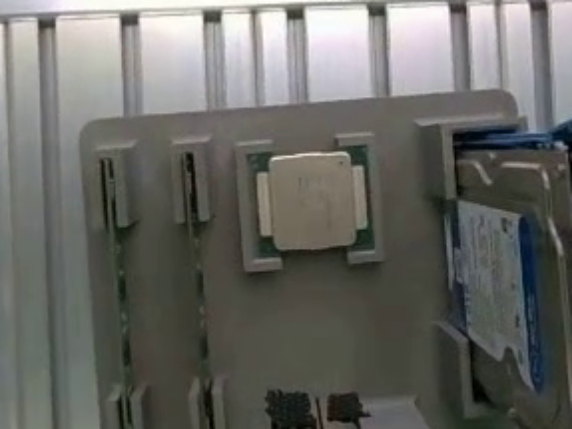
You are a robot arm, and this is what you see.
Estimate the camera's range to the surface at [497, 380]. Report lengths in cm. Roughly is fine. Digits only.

31

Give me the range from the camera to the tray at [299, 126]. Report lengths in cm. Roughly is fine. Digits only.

37

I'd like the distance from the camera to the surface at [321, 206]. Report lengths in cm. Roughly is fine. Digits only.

36

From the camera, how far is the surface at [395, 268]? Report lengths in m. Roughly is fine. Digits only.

0.38

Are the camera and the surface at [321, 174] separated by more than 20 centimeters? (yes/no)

Yes

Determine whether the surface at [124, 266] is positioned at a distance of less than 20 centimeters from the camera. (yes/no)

No

